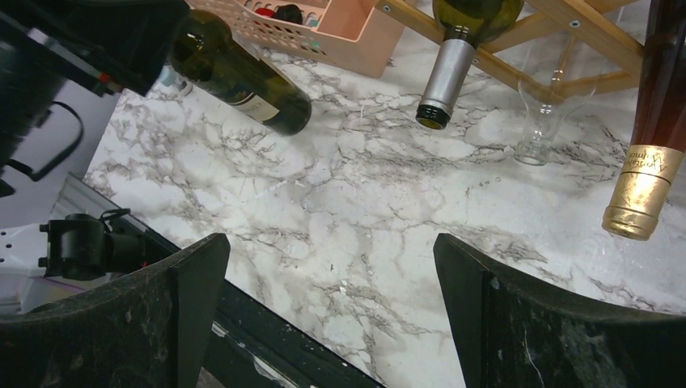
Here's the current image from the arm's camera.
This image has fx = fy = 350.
If I poke the wine bottle at (222, 66) on its left side, will it slide toward the centre of the photo? Answer: yes
If the box drawn around the dark bottle at (658, 139) is expanded until it covers the wine bottle at (222, 66) too, which vertical edge of the box stays where it was, the right or left one? Answer: right
Advising a photographer using on-camera flash on two matching objects: which risks being underexposed, the wine bottle at (222, 66) or the dark bottle at (658, 139)? Answer: the wine bottle
If this image were a map with north pointing down, which of the dark bottle at (658, 139) or the wine bottle at (222, 66) would lie further north? Answer: the dark bottle
Would a camera move just long enough to touch the wine bottle at (222, 66) be too short to touch the dark bottle at (658, 139)? Answer: no
